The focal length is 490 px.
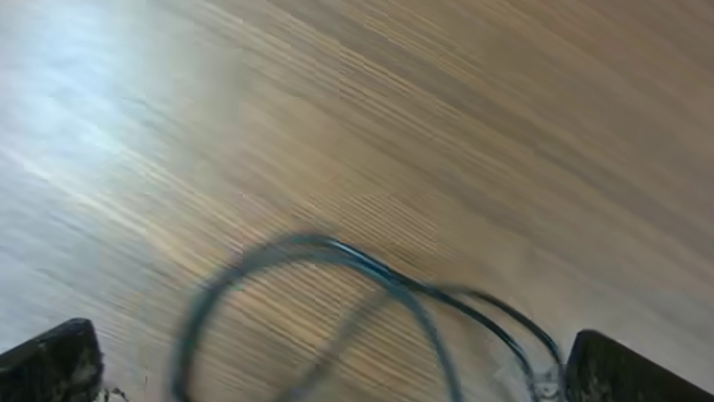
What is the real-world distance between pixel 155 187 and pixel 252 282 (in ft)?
0.205

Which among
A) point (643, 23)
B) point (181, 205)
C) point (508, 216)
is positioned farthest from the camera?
point (643, 23)

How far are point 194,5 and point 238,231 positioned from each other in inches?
4.36

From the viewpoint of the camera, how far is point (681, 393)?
0.071 m

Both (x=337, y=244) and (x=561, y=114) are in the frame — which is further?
(x=561, y=114)

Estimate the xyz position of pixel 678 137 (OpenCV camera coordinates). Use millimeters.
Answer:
(184, -37, 285)

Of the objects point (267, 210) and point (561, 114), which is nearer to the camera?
point (267, 210)

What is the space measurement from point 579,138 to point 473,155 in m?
0.064

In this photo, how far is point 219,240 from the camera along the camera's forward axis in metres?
0.227

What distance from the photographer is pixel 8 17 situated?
21.1cm

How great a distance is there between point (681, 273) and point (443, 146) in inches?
6.10

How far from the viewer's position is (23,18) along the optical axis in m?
0.212

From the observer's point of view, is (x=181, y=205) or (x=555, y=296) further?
(x=555, y=296)

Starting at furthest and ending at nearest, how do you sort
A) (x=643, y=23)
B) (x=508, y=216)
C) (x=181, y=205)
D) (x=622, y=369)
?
1. (x=643, y=23)
2. (x=508, y=216)
3. (x=181, y=205)
4. (x=622, y=369)

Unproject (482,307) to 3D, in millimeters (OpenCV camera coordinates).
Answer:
(63, 53, 253)

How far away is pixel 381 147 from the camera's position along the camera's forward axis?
24.6 cm

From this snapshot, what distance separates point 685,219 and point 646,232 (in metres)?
0.027

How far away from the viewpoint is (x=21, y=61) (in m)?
0.211

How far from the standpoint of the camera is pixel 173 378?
8.65 inches

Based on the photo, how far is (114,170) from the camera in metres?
0.218

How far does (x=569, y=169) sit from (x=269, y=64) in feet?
0.551

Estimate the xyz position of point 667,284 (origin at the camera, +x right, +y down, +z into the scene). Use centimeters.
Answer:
(17.1, 4.6, 27.8)

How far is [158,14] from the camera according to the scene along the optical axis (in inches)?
8.88
